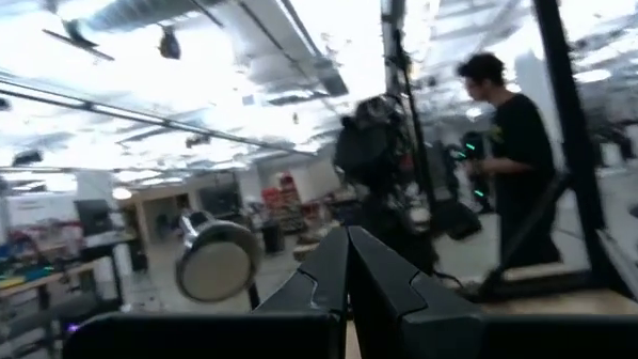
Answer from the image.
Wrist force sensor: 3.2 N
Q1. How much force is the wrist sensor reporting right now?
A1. The wrist force sensor reads 3.2 N.

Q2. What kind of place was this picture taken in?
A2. It looks like a large, brightly lit indoor workshop or robotics lab.

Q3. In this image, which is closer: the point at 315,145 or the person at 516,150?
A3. The person at 516,150.

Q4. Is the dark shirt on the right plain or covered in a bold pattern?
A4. It looks mostly plain.

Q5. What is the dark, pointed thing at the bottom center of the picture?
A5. The gripper's black fingers

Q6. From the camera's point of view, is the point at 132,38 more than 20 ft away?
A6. No.

